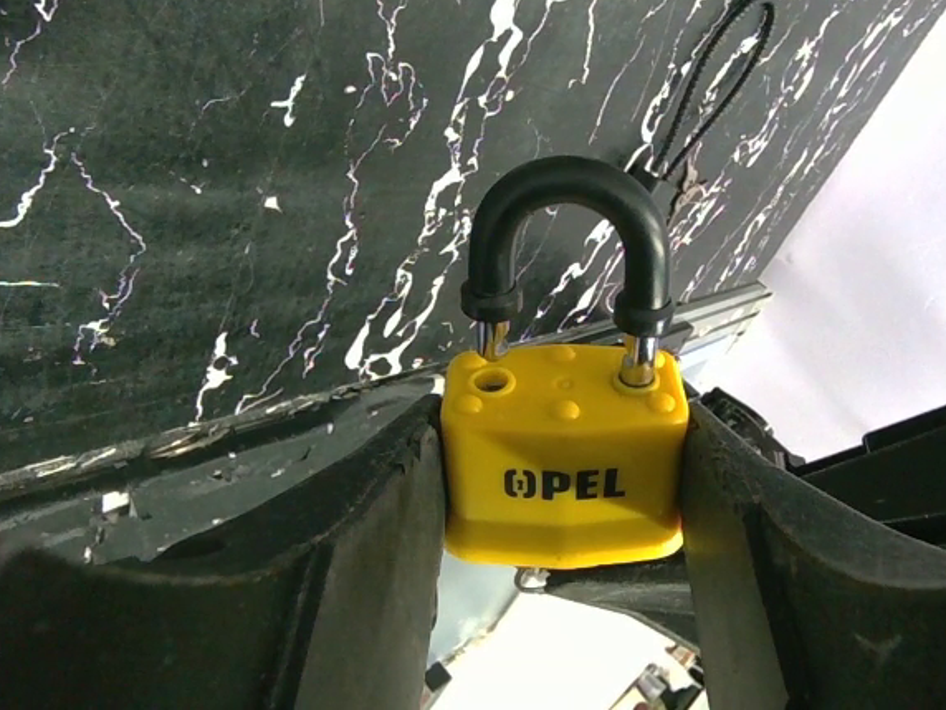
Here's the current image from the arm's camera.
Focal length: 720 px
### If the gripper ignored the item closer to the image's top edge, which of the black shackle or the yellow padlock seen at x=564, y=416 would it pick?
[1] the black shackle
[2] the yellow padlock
2

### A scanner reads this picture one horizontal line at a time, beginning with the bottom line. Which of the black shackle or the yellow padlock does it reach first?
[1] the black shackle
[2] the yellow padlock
2

